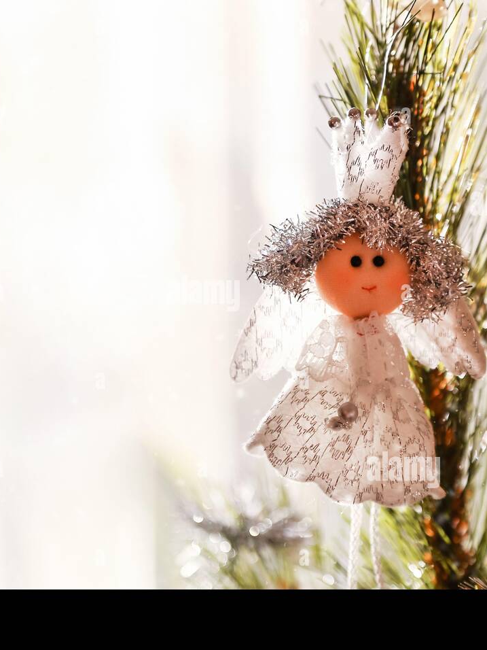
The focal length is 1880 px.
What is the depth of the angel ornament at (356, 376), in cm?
51.5
